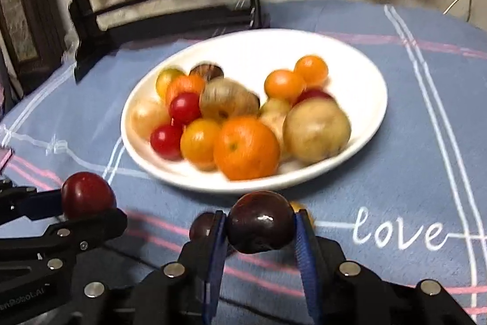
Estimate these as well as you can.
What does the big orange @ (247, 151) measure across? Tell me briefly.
The true width of the big orange @ (247, 151) is 4 centimeters.

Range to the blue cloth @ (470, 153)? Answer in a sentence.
The blue cloth @ (470, 153) lies at roughly 18 centimeters from the camera.

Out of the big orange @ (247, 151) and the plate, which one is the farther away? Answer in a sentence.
Given the big orange @ (247, 151) and the plate, the farther one from the lens is the plate.

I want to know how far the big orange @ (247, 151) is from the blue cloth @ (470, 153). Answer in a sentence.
The actual distance between the big orange @ (247, 151) and the blue cloth @ (470, 153) is close to 19 centimeters.

